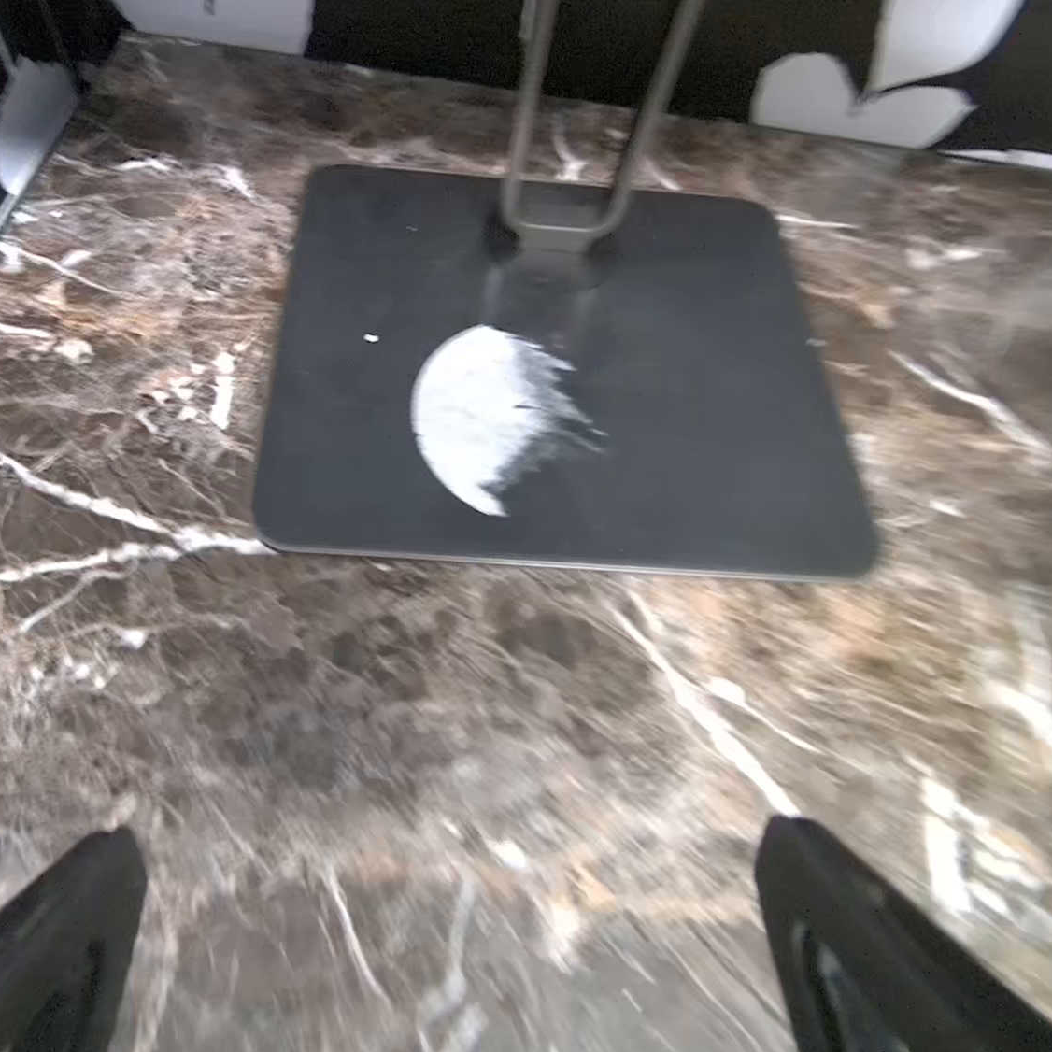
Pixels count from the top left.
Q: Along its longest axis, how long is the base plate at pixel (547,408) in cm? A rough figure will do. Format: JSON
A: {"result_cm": 25}
